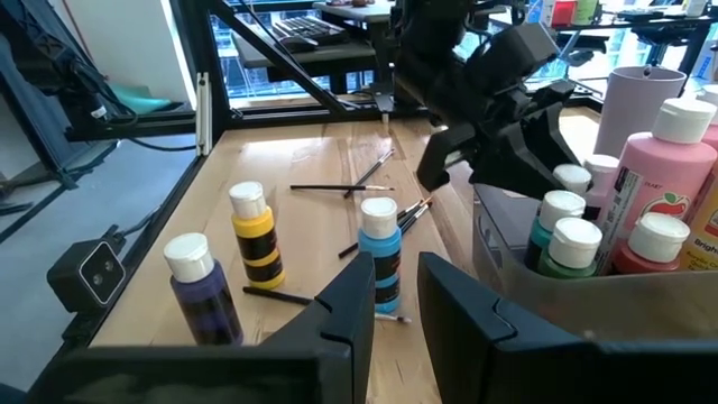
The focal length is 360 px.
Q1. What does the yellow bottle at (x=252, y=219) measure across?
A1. 3.0 centimetres

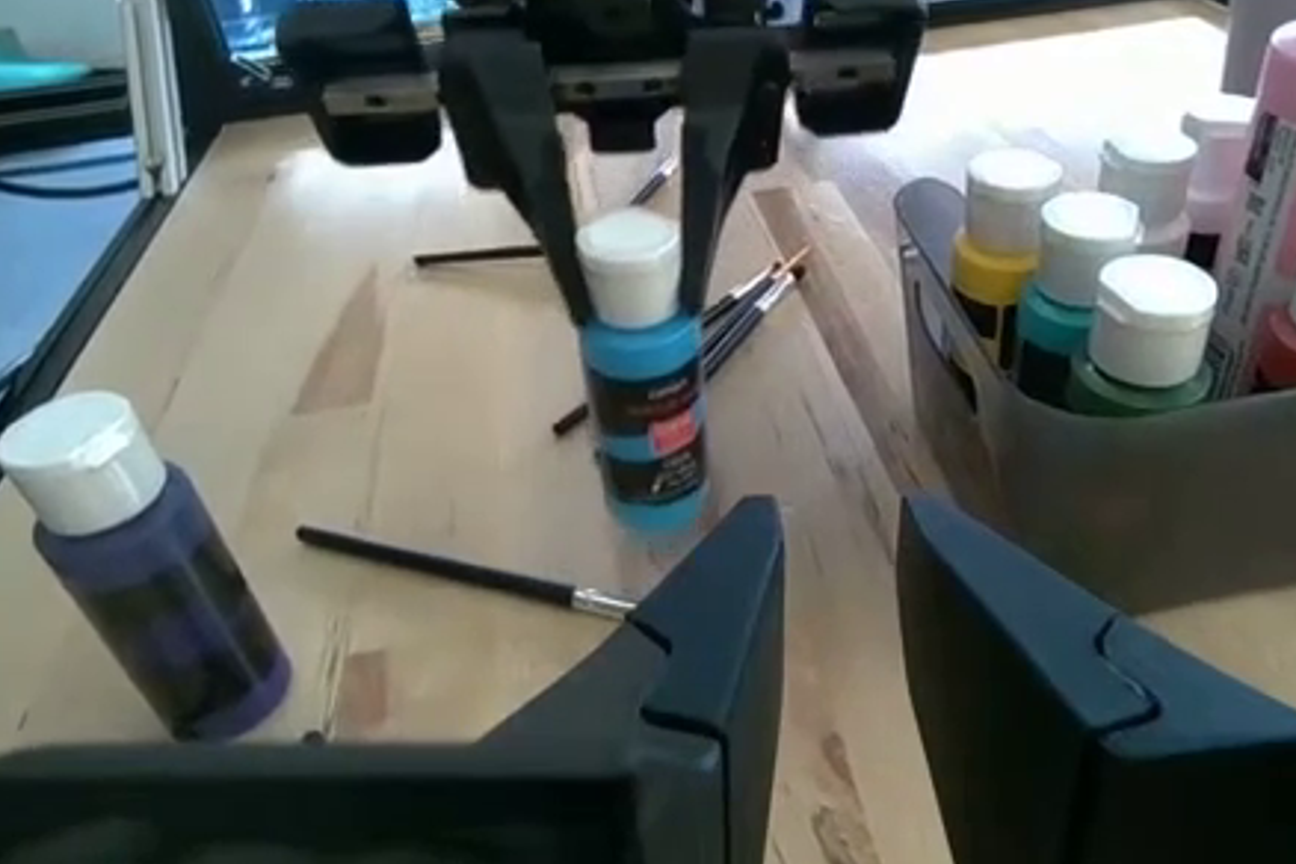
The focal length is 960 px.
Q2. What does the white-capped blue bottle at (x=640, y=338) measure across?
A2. 3.1 centimetres

